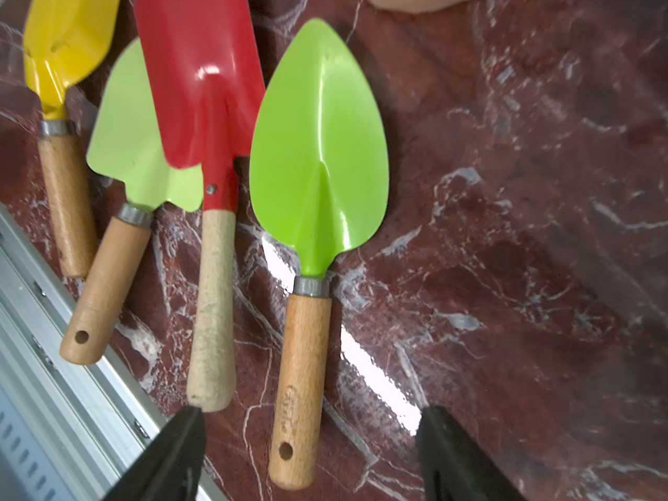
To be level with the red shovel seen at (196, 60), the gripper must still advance 147 mm.
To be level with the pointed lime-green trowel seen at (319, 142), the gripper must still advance 114 mm.
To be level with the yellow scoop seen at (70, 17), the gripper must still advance 164 mm.
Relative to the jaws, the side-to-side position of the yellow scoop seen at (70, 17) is 138 mm left.
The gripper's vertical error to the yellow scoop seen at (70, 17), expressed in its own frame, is 96 mm up.
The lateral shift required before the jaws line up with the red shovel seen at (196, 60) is 64 mm left.
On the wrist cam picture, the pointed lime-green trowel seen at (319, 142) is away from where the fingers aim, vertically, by 42 mm up.
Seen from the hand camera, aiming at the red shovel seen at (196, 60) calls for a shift up.
